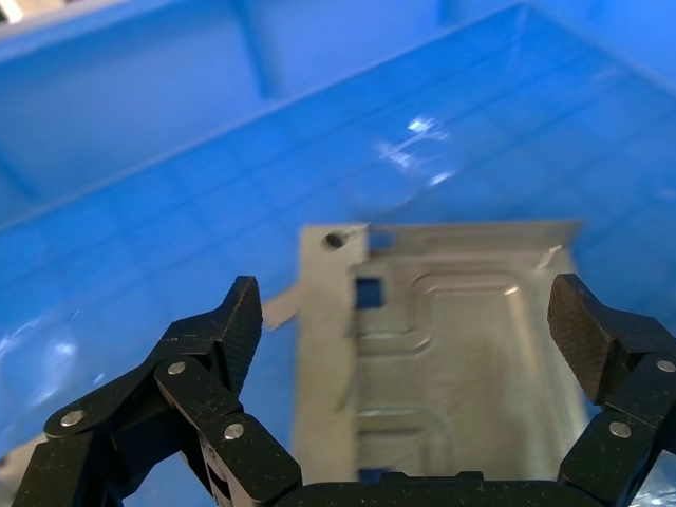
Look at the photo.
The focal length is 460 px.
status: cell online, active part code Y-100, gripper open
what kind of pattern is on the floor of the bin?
It has a grid of crossing lines.
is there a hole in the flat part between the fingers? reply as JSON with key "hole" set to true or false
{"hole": true}
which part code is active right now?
The active part code is Y-100.
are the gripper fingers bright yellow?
No, the gripper fingers are black.
For this image, is the camera closer to the bin floor at (x=133, y=285) or not, when compared with the spot at (x=271, y=60)? Yes or no?
yes
